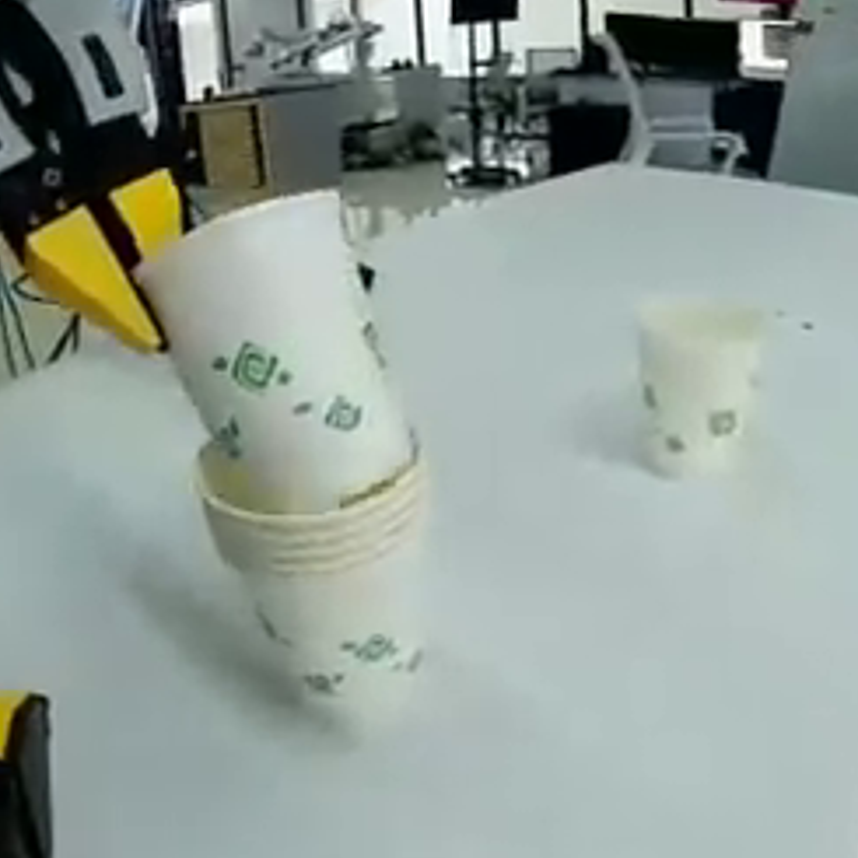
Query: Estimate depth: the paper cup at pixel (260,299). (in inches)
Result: The camera is 7.4 in from the paper cup at pixel (260,299).
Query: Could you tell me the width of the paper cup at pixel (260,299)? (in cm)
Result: 5.5 cm or so.
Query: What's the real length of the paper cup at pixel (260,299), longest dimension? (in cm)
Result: It's 8.6 cm long.
